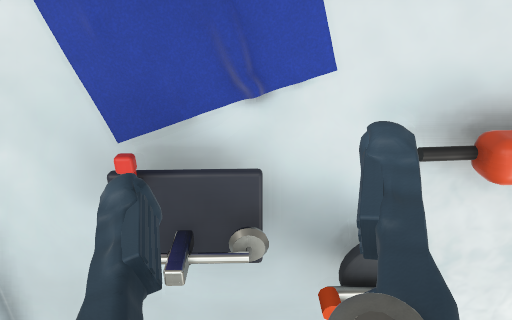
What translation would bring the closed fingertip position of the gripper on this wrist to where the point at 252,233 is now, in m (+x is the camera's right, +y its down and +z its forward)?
(-0.002, 0.066, 0.207)

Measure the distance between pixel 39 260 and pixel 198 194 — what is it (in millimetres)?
294

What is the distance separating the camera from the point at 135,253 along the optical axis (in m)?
0.09

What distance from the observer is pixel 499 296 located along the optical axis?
52.6 centimetres

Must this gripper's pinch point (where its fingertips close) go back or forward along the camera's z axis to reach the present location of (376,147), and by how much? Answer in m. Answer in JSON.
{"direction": "back", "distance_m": 0.023}

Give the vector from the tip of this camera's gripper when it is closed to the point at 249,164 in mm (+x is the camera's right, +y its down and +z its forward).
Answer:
(-7, 1, 302)

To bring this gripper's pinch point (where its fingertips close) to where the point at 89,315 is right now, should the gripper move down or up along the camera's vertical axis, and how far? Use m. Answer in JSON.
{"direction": "down", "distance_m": 0.032}

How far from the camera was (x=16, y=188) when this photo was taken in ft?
1.43

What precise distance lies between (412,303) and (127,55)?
0.37m

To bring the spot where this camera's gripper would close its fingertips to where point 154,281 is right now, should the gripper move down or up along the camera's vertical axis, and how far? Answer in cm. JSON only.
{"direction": "down", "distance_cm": 3.0}

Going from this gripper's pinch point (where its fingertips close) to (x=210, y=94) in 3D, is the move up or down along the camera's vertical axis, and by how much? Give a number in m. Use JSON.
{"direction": "up", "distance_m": 0.078}

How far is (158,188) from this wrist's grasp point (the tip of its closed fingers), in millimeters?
254

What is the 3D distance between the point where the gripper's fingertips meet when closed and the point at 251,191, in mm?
237

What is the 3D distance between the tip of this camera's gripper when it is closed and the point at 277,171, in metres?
0.31

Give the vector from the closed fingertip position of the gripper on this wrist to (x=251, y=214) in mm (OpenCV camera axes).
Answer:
(-4, 54, 248)

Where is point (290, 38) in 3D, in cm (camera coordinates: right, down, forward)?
(3.6, -12.7, 36.2)

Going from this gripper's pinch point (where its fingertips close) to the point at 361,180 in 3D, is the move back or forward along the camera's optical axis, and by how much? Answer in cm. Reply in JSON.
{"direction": "back", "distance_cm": 2.7}

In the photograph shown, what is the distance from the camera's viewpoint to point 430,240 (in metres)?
0.48

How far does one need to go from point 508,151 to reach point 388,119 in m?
0.12

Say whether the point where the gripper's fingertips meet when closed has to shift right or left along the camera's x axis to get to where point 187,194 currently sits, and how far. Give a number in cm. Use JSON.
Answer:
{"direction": "left", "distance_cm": 7.0}
